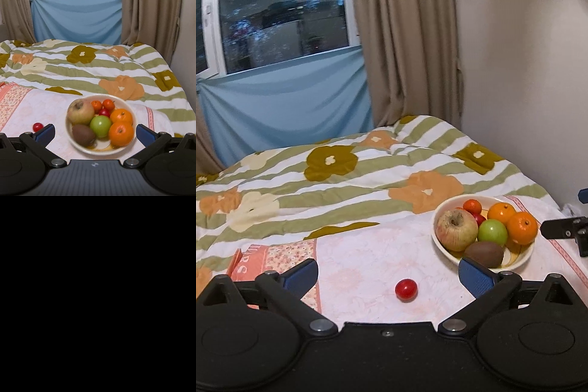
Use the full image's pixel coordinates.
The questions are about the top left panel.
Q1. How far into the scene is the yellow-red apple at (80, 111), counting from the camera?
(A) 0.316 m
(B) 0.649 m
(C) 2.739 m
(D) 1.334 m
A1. (A)

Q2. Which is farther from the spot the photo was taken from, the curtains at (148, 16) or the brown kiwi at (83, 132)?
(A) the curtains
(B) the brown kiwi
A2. (A)

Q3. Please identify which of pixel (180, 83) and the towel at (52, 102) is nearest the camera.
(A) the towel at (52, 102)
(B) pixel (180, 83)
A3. (A)

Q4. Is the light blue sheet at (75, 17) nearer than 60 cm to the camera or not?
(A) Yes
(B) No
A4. (B)

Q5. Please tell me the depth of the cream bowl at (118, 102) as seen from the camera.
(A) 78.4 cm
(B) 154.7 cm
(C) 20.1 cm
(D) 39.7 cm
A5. (D)

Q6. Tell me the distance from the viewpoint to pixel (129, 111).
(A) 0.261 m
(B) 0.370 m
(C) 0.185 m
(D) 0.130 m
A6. (B)

